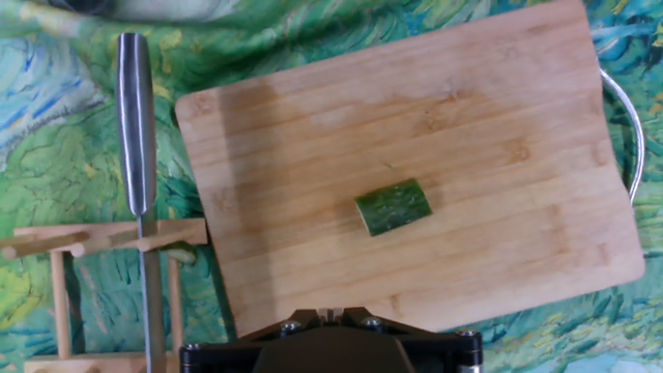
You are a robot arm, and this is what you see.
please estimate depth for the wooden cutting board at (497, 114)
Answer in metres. 0.376m
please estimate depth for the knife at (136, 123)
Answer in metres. 0.298m
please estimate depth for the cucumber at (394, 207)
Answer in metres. 0.361m
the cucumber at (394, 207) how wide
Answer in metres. 0.032m
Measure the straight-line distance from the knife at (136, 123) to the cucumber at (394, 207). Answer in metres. 0.191m
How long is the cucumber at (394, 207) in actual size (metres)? 0.051m
